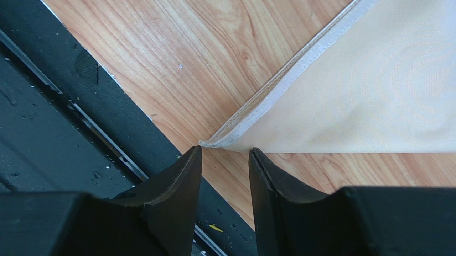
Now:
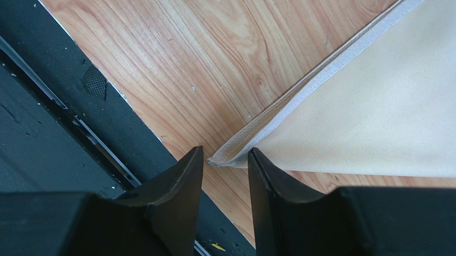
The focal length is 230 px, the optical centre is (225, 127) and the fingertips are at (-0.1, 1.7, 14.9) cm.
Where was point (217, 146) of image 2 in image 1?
[209, 125]
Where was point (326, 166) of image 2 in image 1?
[322, 147]
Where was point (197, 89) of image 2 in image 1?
[184, 66]
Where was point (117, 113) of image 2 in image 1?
[110, 96]
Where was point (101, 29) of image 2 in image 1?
[88, 11]
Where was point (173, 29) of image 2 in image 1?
[157, 8]
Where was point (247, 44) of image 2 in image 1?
[231, 19]
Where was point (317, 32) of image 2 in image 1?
[301, 3]
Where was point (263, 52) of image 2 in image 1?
[248, 26]
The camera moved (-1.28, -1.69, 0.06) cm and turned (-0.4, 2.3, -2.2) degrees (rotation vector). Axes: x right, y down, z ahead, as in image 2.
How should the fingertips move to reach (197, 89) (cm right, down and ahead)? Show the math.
Match in image 1: (184, 66)
Lens distortion: small
Corrected for the turn = (184, 66) rotated by (0.4, -2.3, 2.2) degrees = (177, 62)
Shift in y = 62 - 89 = -27 px
Pixels from centre = 62 - 127 = -65 px
Depth = (focal length * move down - pixels from centre * move ahead) / shift = (230 * (-1.69) - (-65) * 0.06) / (-27) = (-388.7 - (-3.9)) / (-27) = -384.8 / (-27) = 14.3 cm
Right of the camera = (x - centre x) * depth / focal length = (197 - 225) * 14.3 / 230 = -1.7 cm
Down from the camera = (y - centre y) * depth / focal length = (89 - 127) * 14.3 / 230 = -2.4 cm
Offset = (right, down, depth) - fingertips = (-1.7, -2.4, 14.3) - (-0.1, 1.7, 14.9) = (-1.6, -4.1, -0.6) cm
Is that point where the fingertips would close? no
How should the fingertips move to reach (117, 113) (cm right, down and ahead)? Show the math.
Match in image 1: (110, 96)
Lens distortion: small
Corrected for the turn = (110, 96) rotated by (0.4, -2.3, 2.2) degrees = (99, 89)
Shift in y = 89 - 113 = -24 px
Pixels from centre = 89 - 127 = -38 px
Depth = (focal length * move down - pixels from centre * move ahead) / shift = (230 * (-1.69) - (-38) * 0.06) / (-24) = (-388.7 - (-2.28)) / (-24) = -386.42 / (-24) = 16.1 cm
Right of the camera = (x - centre x) * depth / focal length = (117 - 225) * 16.1 / 230 = -7.6 cm
Down from the camera = (y - centre y) * depth / focal length = (113 - 127) * 16.1 / 230 = -1.0 cm
Offset = (right, down, depth) - fingertips = (-7.6, -1.0, 16.1) - (-0.1, 1.7, 14.9) = (-7.5, -2.7, 1.2) cm
Is that point where the fingertips would close? no
